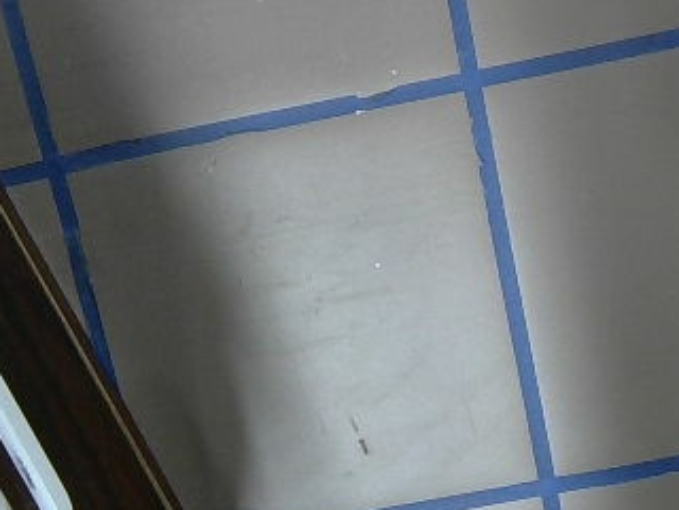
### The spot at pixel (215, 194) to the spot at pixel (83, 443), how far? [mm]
The real-world distance between the spot at pixel (215, 194) and the spot at pixel (83, 443) is approximately 149 millimeters.

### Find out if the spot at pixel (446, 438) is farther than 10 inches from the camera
yes

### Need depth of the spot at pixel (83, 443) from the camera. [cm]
Relative to the camera, the spot at pixel (83, 443) sits at a depth of 53.7 centimeters.

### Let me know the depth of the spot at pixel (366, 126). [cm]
From the viewpoint of this photo, the spot at pixel (366, 126) is 54.9 centimeters away.

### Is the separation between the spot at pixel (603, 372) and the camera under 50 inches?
yes

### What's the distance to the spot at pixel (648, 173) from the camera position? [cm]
The z-distance from the camera to the spot at pixel (648, 173) is 52.7 centimeters.

